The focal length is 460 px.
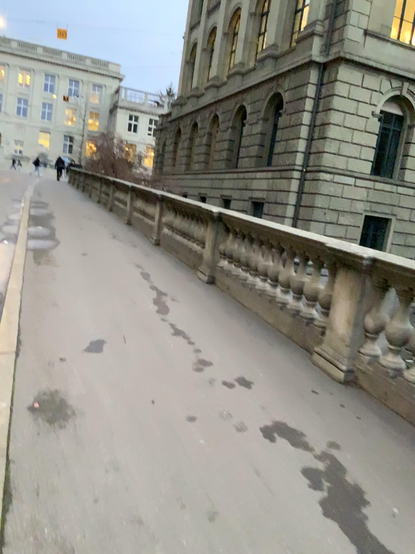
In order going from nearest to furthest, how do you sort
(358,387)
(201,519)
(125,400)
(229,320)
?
(201,519) → (125,400) → (358,387) → (229,320)

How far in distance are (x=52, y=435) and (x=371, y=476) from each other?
69.5 inches

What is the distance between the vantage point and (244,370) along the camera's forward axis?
373 cm

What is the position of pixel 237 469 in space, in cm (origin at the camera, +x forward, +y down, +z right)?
(244, 105, 16)

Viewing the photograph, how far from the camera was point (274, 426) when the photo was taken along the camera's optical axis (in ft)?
9.60

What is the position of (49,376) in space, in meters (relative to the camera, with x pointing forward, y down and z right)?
(3.18, 0.73, -1.08)

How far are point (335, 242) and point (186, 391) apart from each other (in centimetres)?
175

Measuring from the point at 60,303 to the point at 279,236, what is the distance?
2.38 meters

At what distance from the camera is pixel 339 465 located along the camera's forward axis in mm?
2596

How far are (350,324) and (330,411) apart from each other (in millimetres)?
803

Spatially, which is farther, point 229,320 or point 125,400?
point 229,320

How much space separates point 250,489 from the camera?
2295 mm

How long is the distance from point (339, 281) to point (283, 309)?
109 centimetres

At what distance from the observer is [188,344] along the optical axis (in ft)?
13.6

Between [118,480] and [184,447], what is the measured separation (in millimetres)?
455

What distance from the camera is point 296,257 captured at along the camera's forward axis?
4781 mm

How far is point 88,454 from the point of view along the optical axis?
239 cm

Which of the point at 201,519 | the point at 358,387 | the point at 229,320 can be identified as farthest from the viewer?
the point at 229,320

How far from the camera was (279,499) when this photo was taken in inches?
88.3

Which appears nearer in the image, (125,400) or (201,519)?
(201,519)

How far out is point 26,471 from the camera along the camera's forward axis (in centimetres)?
219

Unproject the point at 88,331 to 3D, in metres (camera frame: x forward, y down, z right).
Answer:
(4.10, 0.53, -1.05)
